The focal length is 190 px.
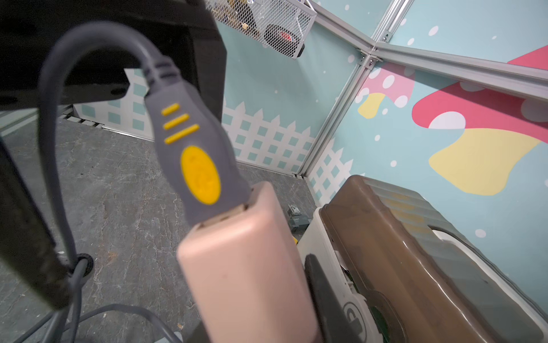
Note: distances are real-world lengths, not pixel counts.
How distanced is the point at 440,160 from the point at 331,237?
0.262 metres

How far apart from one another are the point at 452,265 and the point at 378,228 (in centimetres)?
7.2

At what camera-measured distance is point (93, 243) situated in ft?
0.944

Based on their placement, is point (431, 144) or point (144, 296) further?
point (431, 144)

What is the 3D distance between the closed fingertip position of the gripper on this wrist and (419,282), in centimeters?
17.5

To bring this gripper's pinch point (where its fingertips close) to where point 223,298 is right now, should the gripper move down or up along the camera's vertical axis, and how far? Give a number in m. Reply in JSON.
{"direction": "up", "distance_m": 0.022}

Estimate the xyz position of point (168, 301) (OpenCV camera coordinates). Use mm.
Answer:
(-144, 178, 271)

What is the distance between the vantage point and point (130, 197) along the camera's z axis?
36.8cm

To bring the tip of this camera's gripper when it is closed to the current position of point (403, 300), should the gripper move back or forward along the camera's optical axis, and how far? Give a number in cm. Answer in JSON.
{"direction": "forward", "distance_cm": 9.4}

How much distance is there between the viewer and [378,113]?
1.681 ft

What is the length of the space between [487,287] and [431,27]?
492mm

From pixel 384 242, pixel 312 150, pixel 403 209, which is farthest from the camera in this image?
pixel 312 150

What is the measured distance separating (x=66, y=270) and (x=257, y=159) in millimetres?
642

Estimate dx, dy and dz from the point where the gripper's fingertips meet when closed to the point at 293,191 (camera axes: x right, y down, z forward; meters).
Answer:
(0.074, 0.023, 0.508)

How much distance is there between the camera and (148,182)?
0.412m

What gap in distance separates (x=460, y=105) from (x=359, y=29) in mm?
323

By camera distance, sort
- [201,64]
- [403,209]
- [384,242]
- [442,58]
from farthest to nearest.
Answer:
[442,58], [403,209], [384,242], [201,64]

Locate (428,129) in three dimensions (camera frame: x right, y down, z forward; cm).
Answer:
(32.4, -7.0, 39.1)

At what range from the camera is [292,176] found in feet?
2.329

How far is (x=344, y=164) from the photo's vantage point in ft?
1.917

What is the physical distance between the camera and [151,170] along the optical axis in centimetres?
43.9

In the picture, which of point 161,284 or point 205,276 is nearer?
point 205,276

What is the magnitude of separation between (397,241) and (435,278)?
1.62 inches

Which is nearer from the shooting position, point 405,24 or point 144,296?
point 144,296

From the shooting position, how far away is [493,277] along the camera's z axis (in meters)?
0.217

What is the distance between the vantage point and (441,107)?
0.379 m

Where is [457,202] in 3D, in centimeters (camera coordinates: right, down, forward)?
(31.5, 5.7, 32.1)
